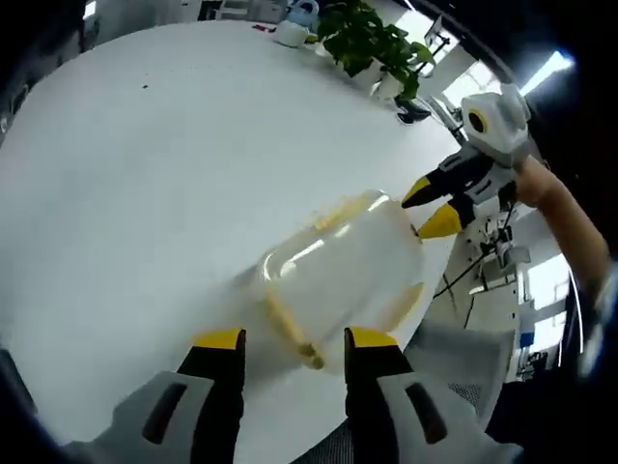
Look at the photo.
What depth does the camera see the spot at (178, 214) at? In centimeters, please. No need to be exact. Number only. 18
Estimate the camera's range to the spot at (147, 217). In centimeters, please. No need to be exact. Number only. 16
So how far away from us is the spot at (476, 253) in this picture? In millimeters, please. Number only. 2367
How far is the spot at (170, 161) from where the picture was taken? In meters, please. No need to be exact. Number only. 0.19
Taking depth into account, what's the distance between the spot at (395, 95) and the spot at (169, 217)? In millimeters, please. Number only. 663
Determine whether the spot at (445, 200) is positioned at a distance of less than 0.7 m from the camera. Yep
